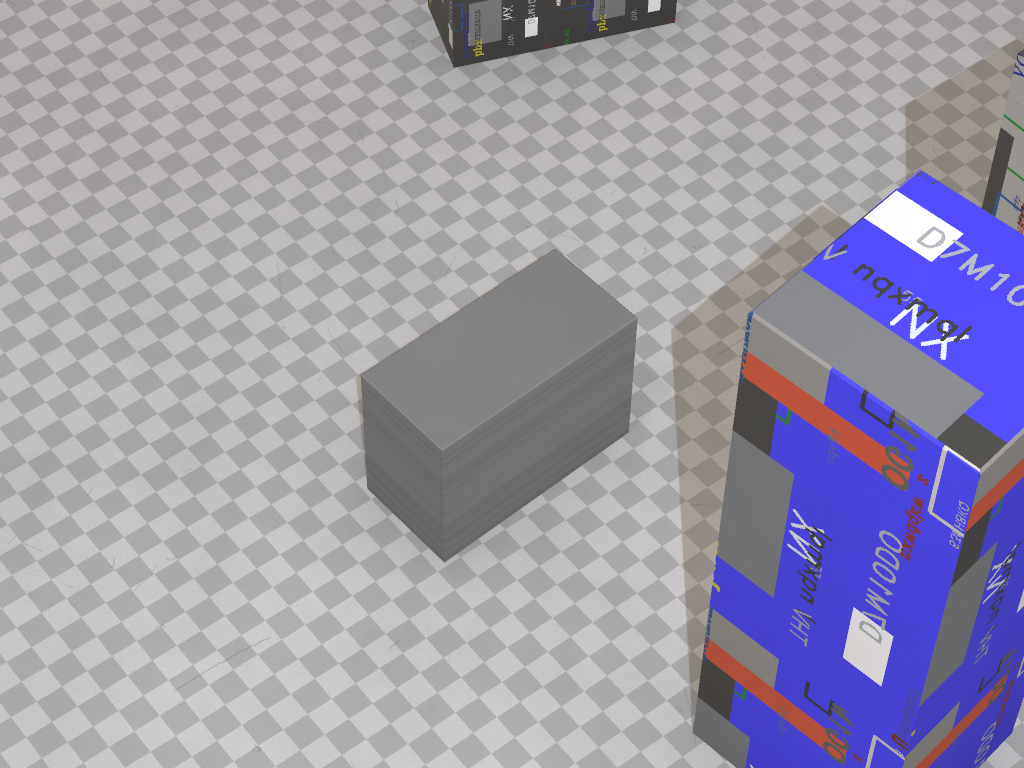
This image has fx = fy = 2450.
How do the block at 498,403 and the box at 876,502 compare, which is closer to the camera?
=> The box is nearer.
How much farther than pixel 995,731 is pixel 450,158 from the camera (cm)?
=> My estimate is 17.7 centimetres.
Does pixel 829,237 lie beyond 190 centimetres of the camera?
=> nope
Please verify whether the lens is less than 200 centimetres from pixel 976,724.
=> yep
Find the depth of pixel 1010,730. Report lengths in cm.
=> Roughly 77.4 centimetres from the viewpoint.
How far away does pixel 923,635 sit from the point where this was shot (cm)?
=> 64.6 centimetres from the camera.
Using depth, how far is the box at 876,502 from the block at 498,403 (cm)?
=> Just about 18.5 centimetres.
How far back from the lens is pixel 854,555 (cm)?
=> Close to 64.8 centimetres.
